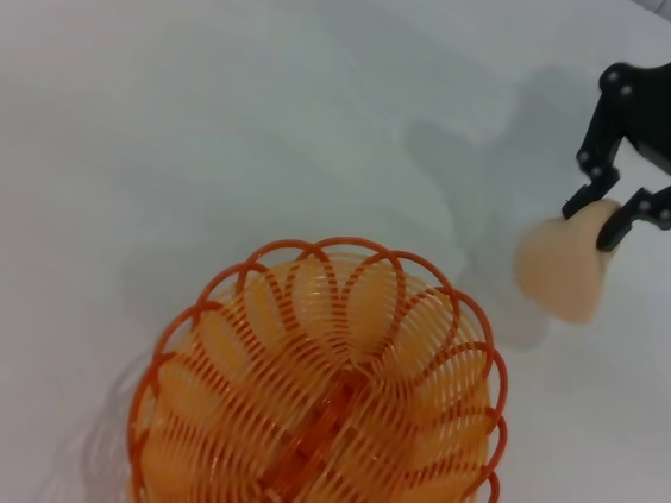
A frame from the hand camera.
**Report the depth value at point x=254, y=408.**
30.2 centimetres.

**Camera distance of point x=496, y=81?**
57.2 centimetres.

**Check which of point x=378, y=27 and point x=187, y=73 is farther from the camera.**
Point x=378, y=27.

**Please compute the straight-line distance between point x=187, y=73 and point x=551, y=137.**
27.0 centimetres.

**Depth ordering question: point x=551, y=137 in front of point x=500, y=245 relative to the camera? Return a boolean.**
False

**is point x=478, y=212 further away than 20 centimetres from cam
Return a boolean.**
True

**Estimate, in the real 3D scene, the distance from point x=496, y=81 to point x=378, y=27.**
10.1 centimetres.

